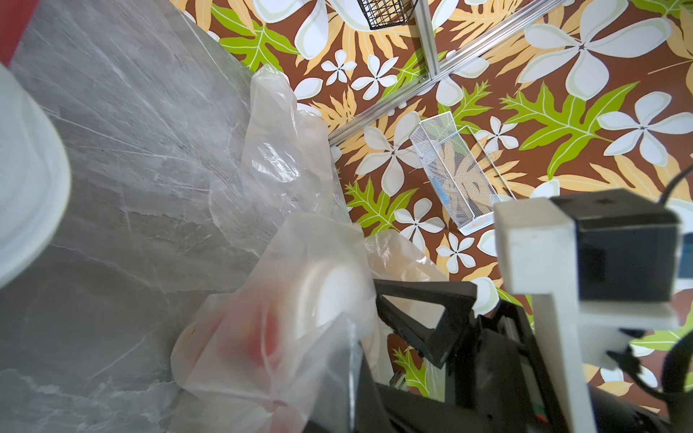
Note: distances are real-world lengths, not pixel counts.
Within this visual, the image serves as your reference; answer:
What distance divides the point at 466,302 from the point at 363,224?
64.0cm

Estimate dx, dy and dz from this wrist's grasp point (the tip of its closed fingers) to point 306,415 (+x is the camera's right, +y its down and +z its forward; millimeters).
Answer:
(-11, 4, -25)

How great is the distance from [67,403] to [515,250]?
29.0 centimetres

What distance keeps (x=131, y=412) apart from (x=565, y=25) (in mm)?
1045

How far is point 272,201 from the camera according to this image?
17.84 inches

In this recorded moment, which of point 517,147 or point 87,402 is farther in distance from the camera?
point 517,147

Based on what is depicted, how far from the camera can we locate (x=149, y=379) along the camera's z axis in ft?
0.696

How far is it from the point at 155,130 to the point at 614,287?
16.08 inches

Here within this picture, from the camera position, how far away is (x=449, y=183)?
2.069ft

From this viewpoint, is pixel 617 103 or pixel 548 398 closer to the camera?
pixel 548 398

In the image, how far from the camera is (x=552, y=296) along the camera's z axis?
0.283 feet

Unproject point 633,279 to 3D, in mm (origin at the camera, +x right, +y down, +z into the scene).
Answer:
(90, 19, 76)

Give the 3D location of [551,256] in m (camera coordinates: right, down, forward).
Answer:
(0.070, 0.013, 0.082)

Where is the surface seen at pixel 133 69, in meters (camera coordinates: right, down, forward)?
(-0.266, -0.170, 0.305)

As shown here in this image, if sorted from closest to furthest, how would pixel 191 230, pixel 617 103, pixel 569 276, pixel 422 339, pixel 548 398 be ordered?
pixel 569 276, pixel 548 398, pixel 422 339, pixel 191 230, pixel 617 103

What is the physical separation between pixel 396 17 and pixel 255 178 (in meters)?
0.476

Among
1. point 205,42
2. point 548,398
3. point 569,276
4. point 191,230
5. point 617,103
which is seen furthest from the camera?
point 617,103

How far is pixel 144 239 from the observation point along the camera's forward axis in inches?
9.76

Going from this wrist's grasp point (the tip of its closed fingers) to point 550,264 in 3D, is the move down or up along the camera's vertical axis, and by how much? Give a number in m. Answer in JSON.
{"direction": "up", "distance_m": 0.035}

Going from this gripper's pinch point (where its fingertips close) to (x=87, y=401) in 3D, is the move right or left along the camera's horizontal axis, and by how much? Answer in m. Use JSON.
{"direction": "left", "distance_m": 0.189}

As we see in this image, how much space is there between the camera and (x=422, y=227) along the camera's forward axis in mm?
703

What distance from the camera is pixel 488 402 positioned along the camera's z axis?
0.367ft

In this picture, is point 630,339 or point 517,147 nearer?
point 630,339

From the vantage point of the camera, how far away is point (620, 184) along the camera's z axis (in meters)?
0.512

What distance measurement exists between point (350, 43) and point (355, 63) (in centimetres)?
5.9

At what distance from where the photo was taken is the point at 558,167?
0.570 m

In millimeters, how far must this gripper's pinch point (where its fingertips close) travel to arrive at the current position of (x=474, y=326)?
106
